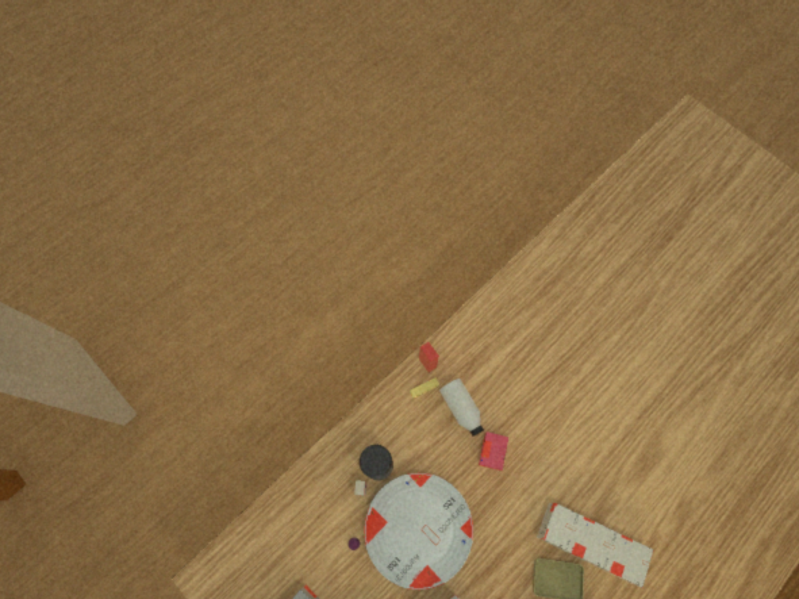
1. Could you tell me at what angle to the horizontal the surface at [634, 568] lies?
About 0 degrees
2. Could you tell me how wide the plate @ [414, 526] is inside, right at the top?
About 22.4 centimeters
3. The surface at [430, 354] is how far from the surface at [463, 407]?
About 13.7 centimeters
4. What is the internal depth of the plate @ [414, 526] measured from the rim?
About 2.3 centimeters
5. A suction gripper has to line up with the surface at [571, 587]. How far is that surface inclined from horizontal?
About 0 degrees
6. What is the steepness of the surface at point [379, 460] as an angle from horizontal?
About 0 degrees
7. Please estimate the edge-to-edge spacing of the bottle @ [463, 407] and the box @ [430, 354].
About 5.2 centimeters
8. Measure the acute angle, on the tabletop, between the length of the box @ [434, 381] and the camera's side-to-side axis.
About 26 degrees
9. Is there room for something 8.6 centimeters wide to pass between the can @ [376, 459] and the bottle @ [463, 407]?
Yes
